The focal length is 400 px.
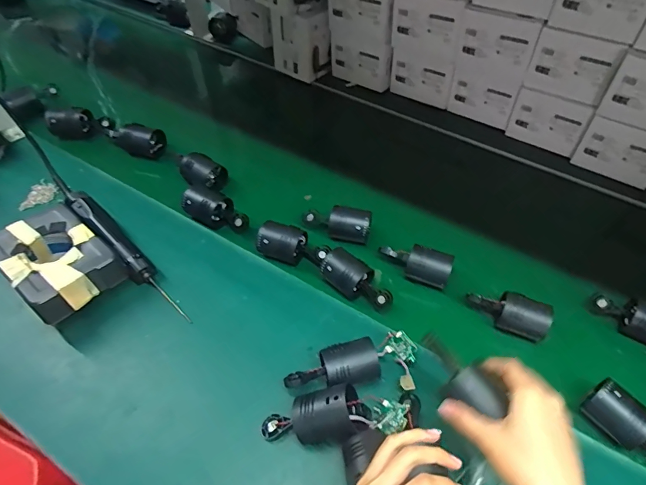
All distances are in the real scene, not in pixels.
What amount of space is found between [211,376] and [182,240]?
23.4cm

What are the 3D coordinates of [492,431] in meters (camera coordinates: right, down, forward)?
(0.147, 0.164, 0.337)

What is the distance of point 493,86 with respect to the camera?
842 millimetres

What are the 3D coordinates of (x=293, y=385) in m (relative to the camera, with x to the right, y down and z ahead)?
(-0.034, 0.172, 0.493)

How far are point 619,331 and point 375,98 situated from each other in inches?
28.87

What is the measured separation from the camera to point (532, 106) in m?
0.815

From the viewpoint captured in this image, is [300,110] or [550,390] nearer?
[550,390]

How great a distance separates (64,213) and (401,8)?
0.747 metres

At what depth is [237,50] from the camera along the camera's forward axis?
1204 mm

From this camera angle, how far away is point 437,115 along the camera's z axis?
0.965 metres

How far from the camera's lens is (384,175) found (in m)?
1.125

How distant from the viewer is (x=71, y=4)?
1.601 metres

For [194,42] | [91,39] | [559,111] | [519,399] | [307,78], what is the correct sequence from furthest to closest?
[91,39], [194,42], [307,78], [559,111], [519,399]

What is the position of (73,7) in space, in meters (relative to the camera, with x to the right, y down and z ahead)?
(-0.935, -0.885, 1.615)

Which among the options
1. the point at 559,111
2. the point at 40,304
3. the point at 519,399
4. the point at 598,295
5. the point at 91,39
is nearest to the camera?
the point at 519,399

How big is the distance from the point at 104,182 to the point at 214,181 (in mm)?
201

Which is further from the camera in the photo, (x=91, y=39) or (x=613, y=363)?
(x=91, y=39)

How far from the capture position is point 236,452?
50.6cm

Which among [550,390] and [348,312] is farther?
[348,312]

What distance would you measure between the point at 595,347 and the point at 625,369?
4.6 centimetres

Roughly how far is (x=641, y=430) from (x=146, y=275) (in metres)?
0.674

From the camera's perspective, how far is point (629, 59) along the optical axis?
0.665 meters

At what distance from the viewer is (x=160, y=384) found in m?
0.573
